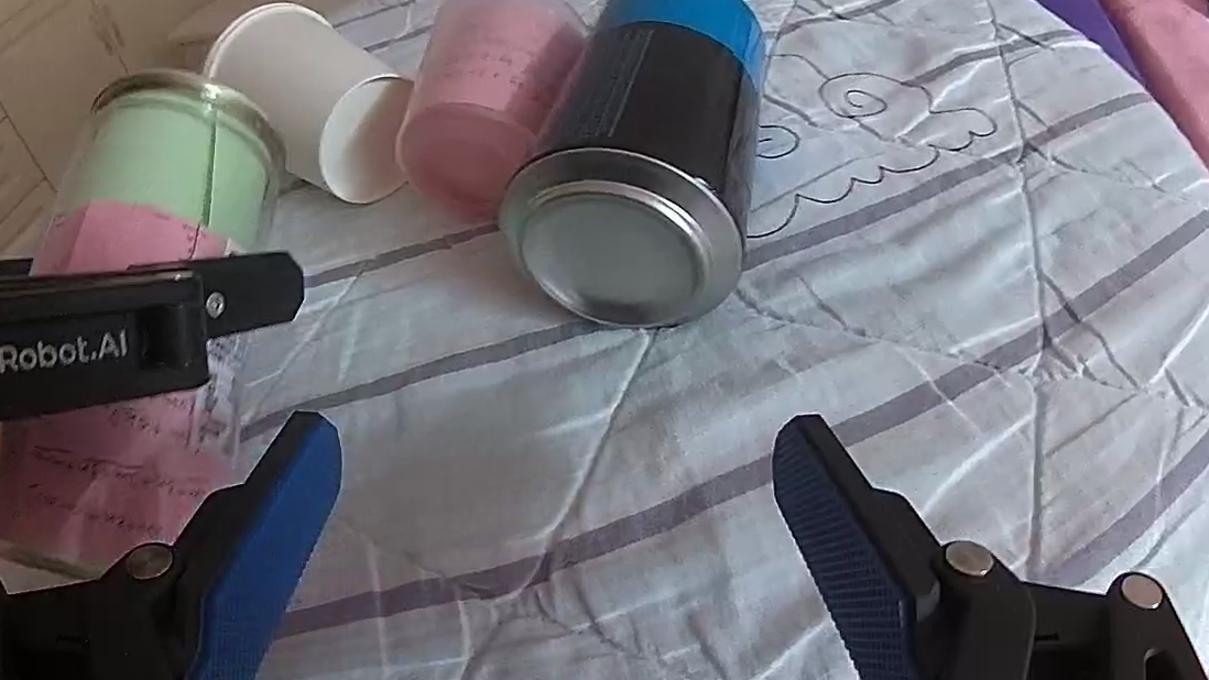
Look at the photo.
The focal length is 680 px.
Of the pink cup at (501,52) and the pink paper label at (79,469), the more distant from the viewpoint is the pink cup.
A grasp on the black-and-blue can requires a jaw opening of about 6 cm.
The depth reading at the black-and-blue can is 16 cm.
